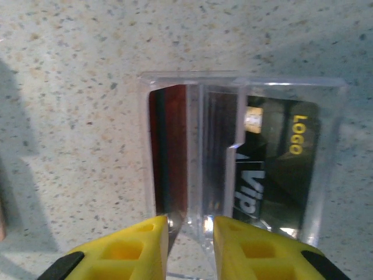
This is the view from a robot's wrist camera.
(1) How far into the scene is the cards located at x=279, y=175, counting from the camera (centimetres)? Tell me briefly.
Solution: The camera sees the cards located at x=279, y=175 at a depth of 9.3cm.
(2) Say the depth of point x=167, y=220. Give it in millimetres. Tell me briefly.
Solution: Looking through the camera, point x=167, y=220 is about 86mm away.
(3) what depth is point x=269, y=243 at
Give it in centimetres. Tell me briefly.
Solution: From the viewpoint of this photo, point x=269, y=243 is 6.9cm away.
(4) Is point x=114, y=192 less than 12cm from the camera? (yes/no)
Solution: no
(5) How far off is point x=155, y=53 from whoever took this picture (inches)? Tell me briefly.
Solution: The distance from the camera to point x=155, y=53 is 5.2in.
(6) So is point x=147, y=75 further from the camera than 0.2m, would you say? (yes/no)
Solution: no
